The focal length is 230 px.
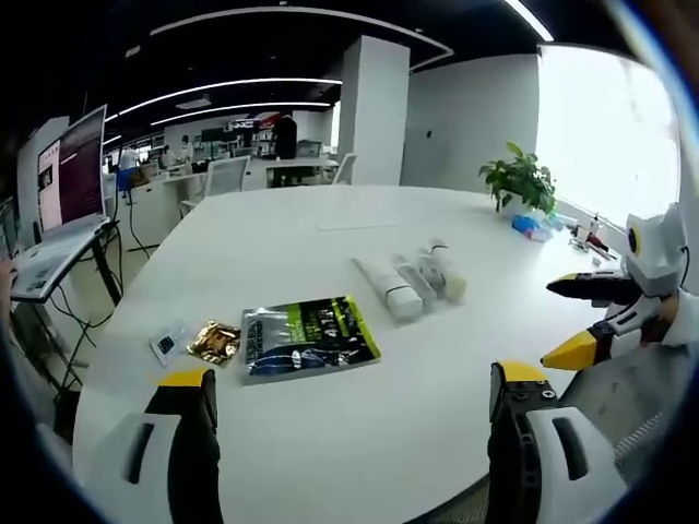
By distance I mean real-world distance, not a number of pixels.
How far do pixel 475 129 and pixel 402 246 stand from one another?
288.5 cm

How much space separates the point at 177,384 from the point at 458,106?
3.636 meters

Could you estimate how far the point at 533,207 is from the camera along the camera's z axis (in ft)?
2.510

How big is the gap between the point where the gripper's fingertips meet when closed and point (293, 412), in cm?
12.2

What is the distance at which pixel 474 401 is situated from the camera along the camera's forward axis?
0.192 metres

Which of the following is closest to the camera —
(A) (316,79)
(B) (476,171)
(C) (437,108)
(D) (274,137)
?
(B) (476,171)

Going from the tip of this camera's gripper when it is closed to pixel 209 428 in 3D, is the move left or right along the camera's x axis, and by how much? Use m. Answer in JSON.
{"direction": "left", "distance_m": 0.054}

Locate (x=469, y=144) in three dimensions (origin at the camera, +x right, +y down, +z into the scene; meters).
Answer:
(1.530, -1.557, 2.515)

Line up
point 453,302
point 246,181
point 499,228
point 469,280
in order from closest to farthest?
point 453,302 → point 469,280 → point 499,228 → point 246,181

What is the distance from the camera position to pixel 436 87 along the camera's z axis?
8.932 feet

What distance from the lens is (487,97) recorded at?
200.5cm

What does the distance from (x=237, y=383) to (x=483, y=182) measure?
3061 mm

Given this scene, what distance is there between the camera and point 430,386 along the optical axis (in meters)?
0.214

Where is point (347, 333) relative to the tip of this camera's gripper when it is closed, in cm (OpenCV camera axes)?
(-0.5, 3.8, 15.5)

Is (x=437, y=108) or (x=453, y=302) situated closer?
(x=453, y=302)

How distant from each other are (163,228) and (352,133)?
2618 millimetres

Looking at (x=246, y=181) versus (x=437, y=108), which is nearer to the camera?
(x=246, y=181)

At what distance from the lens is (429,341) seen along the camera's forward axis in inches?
10.82

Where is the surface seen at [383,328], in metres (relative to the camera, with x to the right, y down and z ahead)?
(0.039, 0.086, 0.294)

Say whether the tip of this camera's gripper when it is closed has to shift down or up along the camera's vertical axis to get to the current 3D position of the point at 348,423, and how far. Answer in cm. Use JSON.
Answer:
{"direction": "down", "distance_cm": 9.8}

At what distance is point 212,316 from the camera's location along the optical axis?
0.282m

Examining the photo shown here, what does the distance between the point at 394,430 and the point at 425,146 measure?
12.663 feet

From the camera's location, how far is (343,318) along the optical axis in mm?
303

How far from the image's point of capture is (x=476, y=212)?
902mm

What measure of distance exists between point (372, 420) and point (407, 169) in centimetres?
410.8

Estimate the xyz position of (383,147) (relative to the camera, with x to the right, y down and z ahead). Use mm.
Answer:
(412, -1561, 2887)

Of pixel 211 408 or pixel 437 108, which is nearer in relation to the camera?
pixel 211 408
